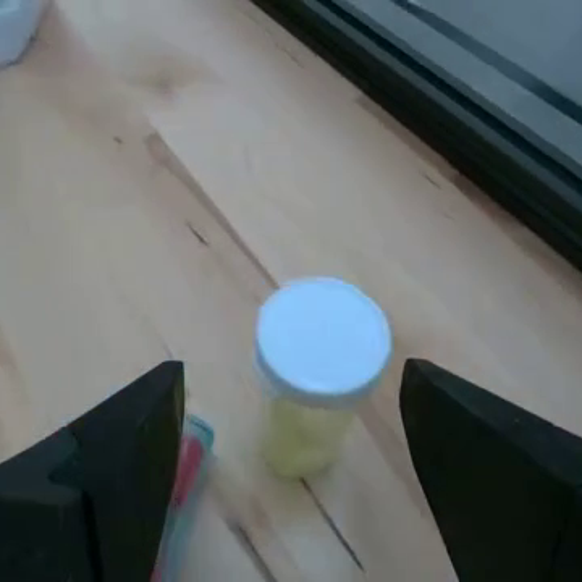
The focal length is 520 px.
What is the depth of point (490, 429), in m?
0.071
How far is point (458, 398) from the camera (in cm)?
8.2
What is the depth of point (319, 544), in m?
0.135
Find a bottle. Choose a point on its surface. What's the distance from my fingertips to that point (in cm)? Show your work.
Where the fingertips would meet: pixel (294, 383), depth ≈ 10.9 cm
Bottle: pixel (324, 330), depth ≈ 9.9 cm
Ahead = object depth − fingertip depth = 9.9 − 10.9 = -1.0 cm
Right of the fingertips ≈ 0.5 cm
Down from the fingertips ≈ -1.2 cm
Distance = √(ahead² + right² + down²) = √((-1.0)² + 0.5² + (-1.2)²) = 1.6 cm
